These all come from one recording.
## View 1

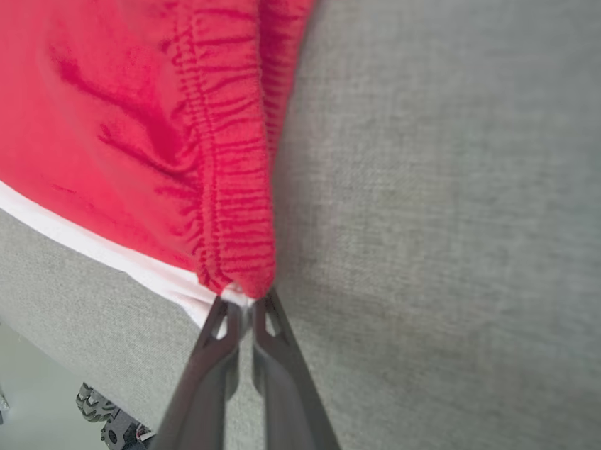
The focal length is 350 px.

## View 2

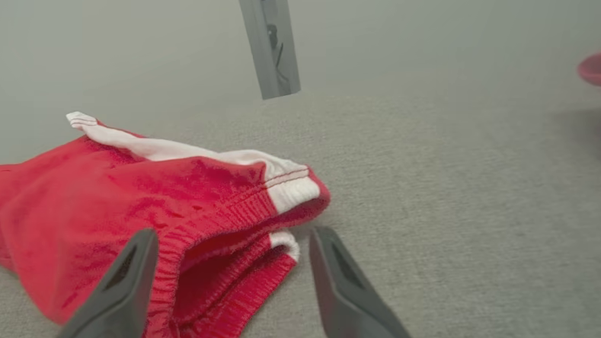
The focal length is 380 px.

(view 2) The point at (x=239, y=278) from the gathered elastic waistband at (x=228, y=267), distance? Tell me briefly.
Just about 0.3 in.

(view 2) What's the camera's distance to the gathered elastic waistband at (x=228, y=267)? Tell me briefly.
Around 6.4 in.

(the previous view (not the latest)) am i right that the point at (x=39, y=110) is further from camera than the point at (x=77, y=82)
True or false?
true

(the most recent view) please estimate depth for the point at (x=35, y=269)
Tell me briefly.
Maybe 6.2 in.

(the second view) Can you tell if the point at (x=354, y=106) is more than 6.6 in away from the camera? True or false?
true

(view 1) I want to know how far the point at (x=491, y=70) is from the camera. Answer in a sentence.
The depth is 3.3 in.

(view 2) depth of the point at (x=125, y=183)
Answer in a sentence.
It's about 6.9 in away.

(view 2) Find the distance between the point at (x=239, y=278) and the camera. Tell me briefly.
6.5 in from the camera.

